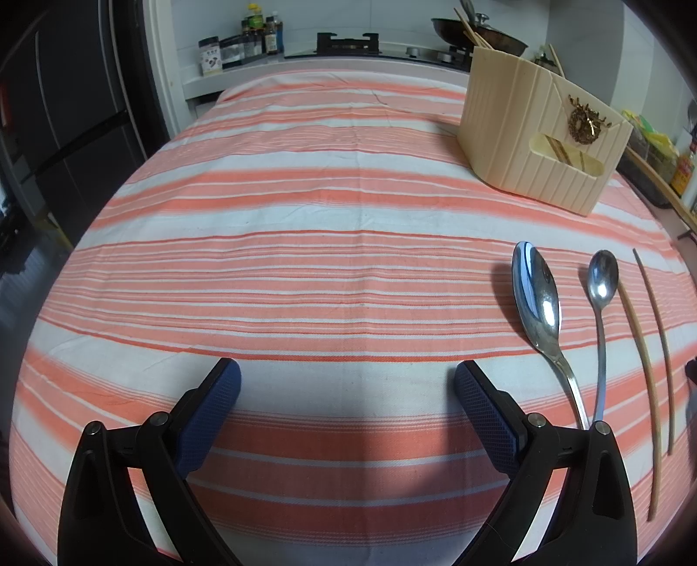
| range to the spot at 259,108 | 33.9 cm. |
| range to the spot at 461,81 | 42.5 cm. |
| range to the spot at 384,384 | 11.0 cm. |
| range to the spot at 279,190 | 19.2 cm. |
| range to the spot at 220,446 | 9.1 cm. |
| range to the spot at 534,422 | 6.1 cm. |
